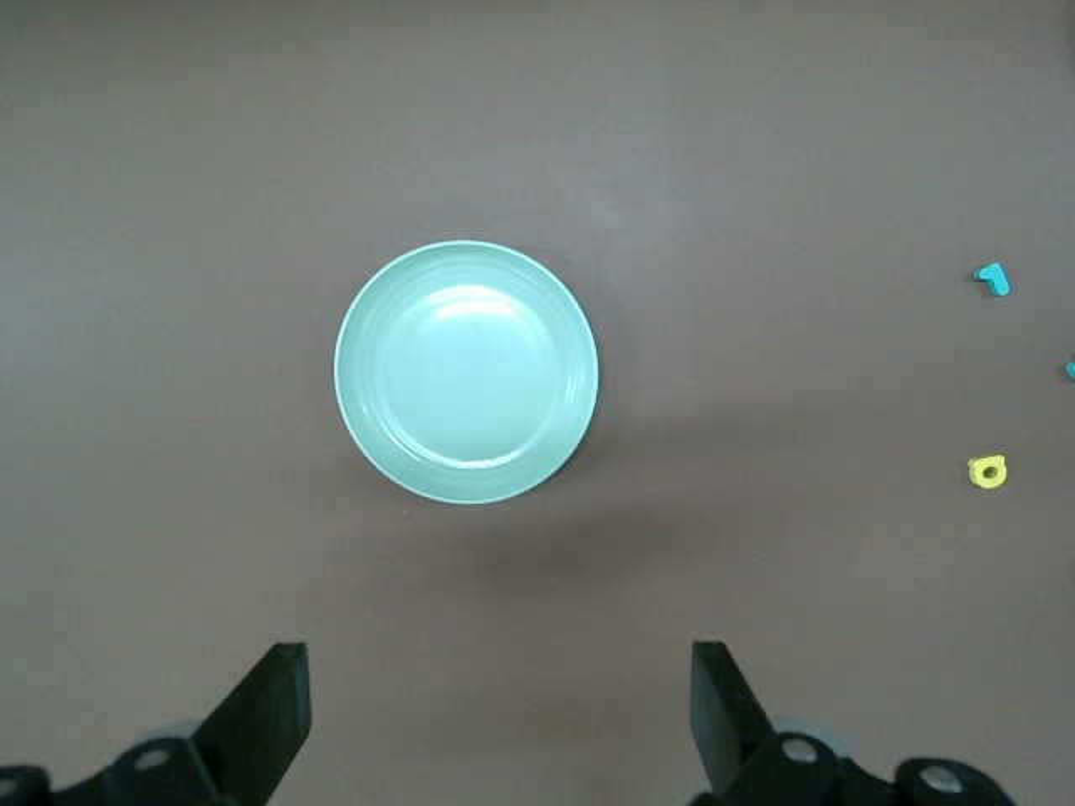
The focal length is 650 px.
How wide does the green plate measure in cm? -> 19.6cm.
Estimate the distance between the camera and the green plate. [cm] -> 50.2cm.
